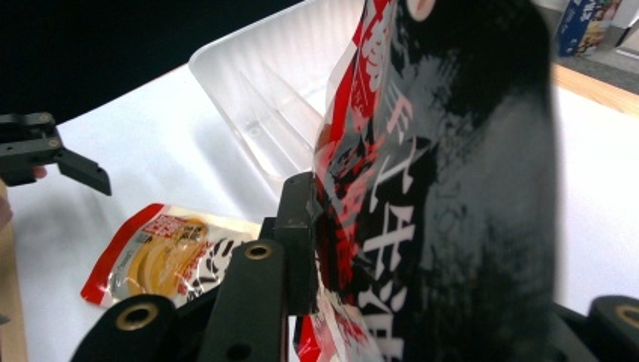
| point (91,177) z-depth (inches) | 9 |
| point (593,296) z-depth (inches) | 8 |
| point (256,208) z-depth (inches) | 11 |
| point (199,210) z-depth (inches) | 12 |
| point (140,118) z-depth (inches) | 15 |
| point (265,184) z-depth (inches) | 12 |
